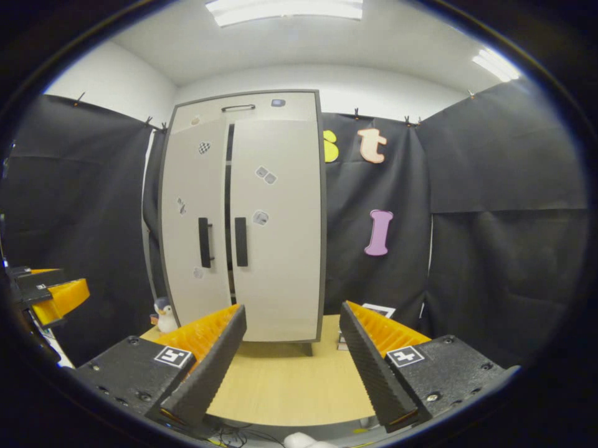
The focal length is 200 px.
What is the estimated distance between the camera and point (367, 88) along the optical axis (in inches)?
49.72

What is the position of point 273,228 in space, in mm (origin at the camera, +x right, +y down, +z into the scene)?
(-65, 12, 511)

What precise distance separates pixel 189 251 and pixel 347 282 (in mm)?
903

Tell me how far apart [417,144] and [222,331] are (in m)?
1.575

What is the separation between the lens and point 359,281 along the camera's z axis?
109.1 centimetres

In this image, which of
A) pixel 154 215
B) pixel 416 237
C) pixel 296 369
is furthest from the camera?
pixel 416 237

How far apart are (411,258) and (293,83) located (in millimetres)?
1779

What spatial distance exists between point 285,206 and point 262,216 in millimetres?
68

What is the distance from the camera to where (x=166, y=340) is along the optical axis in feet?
0.236

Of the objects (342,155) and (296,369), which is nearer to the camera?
(296,369)

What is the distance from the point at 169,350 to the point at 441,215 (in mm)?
1332

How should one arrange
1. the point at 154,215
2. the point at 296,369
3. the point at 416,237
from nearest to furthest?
the point at 296,369, the point at 154,215, the point at 416,237

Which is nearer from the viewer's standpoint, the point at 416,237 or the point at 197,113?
the point at 197,113

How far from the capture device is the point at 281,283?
1.722ft

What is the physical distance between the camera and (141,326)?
29.48 inches

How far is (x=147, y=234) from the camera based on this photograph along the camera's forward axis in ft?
3.094

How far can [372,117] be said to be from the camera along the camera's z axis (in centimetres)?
120.7

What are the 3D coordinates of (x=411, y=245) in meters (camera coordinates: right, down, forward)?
(0.704, 0.147, 1.096)

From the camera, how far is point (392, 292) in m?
1.090

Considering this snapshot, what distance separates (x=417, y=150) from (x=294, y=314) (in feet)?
4.519

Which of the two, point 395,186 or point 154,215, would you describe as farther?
point 395,186

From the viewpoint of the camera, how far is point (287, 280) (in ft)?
1.736

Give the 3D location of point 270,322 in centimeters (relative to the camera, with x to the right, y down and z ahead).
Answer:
(-8.1, 33.2, 52.0)
